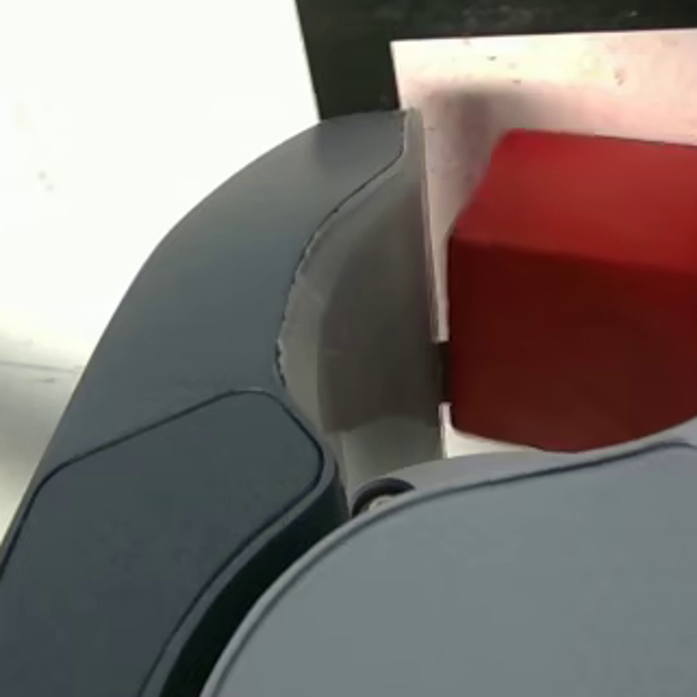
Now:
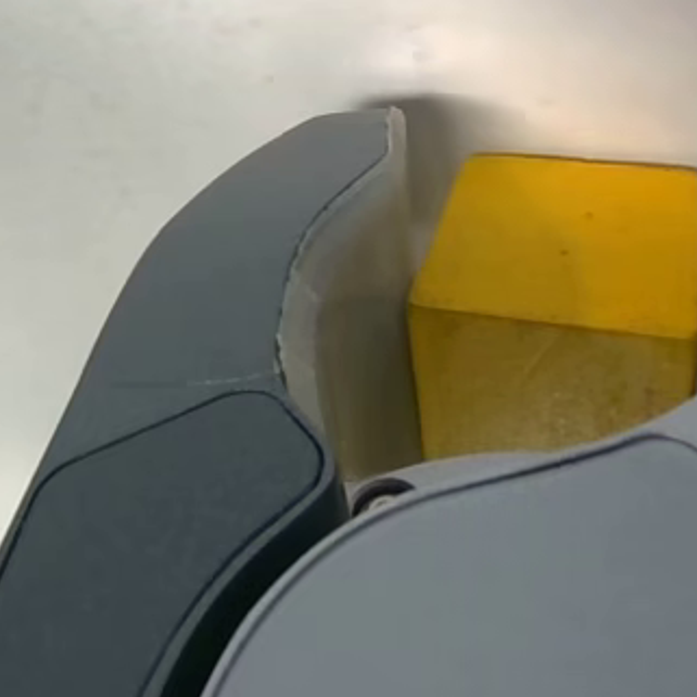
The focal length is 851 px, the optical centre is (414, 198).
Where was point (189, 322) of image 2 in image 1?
on the gripper
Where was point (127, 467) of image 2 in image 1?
on the gripper
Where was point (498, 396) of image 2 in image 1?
out of view
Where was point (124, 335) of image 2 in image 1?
on the gripper
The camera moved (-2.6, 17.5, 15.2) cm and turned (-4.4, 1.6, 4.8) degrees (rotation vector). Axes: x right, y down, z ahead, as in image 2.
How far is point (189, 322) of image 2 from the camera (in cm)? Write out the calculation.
Same point in image 1: it moves with the camera, so can't triangulate
Depth by eye ≈ 8.4 cm
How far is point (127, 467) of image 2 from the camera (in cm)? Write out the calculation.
Same point in image 1: it moves with the camera, so can't triangulate
Depth by eye ≈ 7.0 cm
